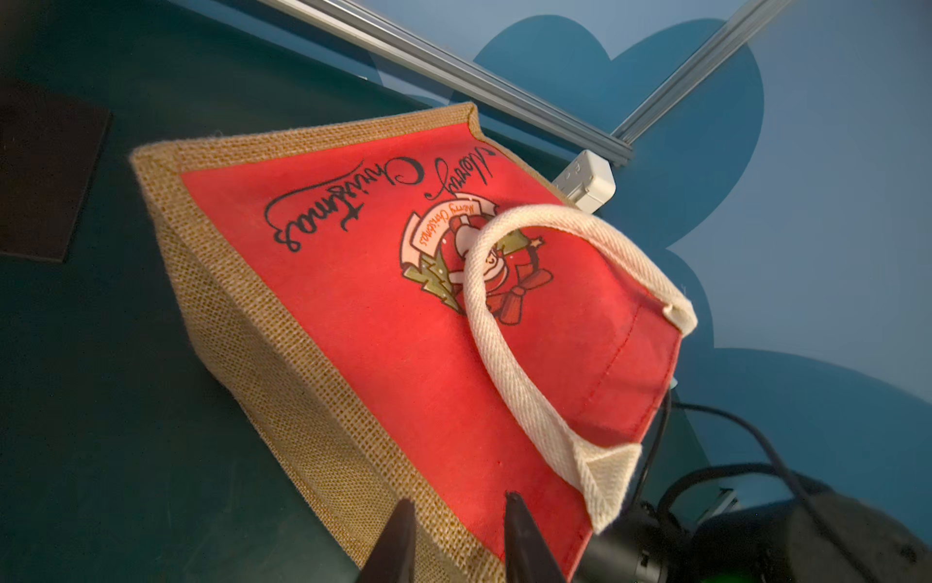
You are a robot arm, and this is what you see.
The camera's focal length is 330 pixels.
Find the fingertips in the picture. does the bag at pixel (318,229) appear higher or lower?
higher
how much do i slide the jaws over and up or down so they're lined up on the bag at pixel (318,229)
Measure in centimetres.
left 6.7; up 4.5
